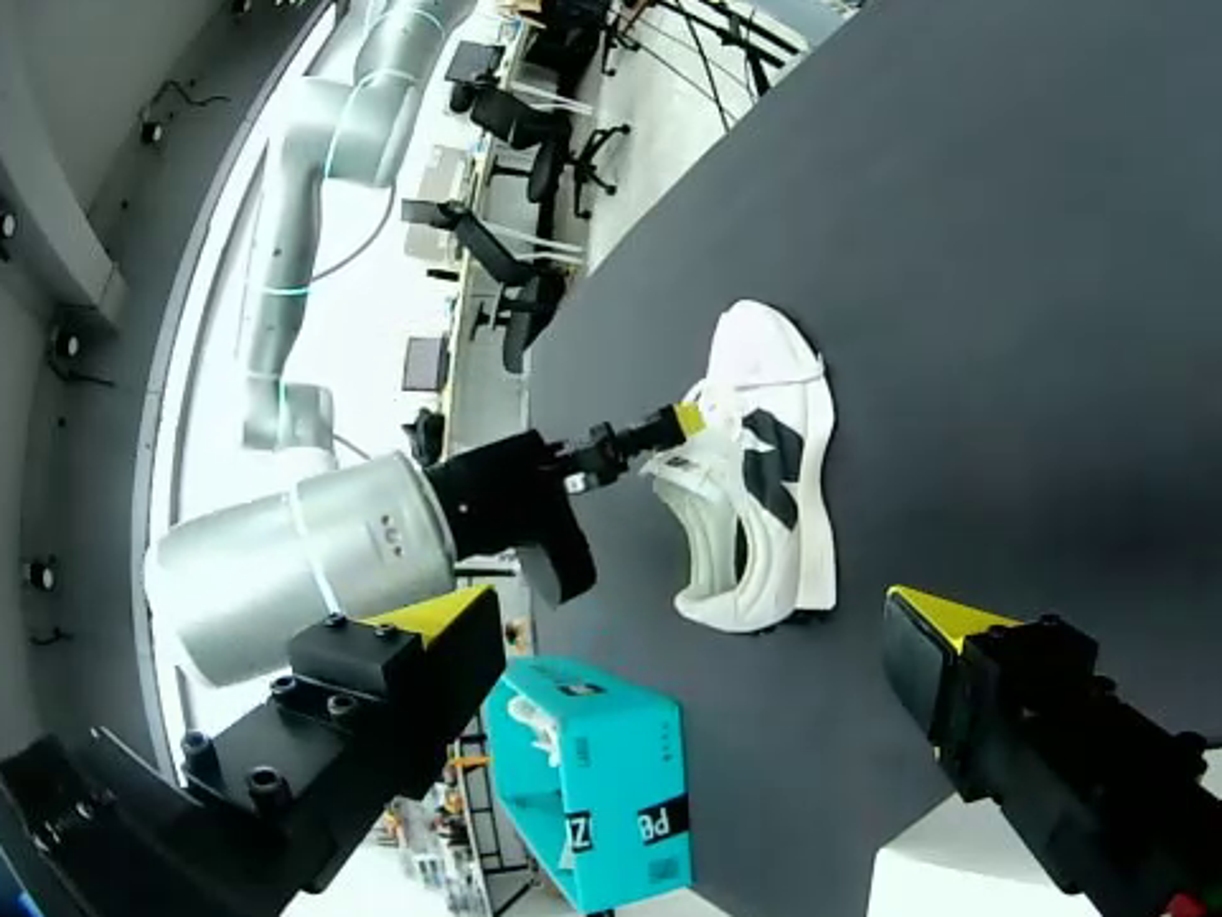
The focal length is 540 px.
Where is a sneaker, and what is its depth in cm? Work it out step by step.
Location: (740, 488)
Edge pixels: (646, 466), (821, 466)
Size in pixels = 821 - 646 = 175 px
Physical size ~ 14.2 cm
Distance = focal length * physical size / size in pixels = 540 * 14.2 / 175 = 43.8 cm
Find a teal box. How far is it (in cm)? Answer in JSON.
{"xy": [600, 814], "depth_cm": 46.3}
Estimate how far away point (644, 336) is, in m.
0.750
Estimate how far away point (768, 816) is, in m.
0.416
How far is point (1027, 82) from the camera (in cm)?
29.5
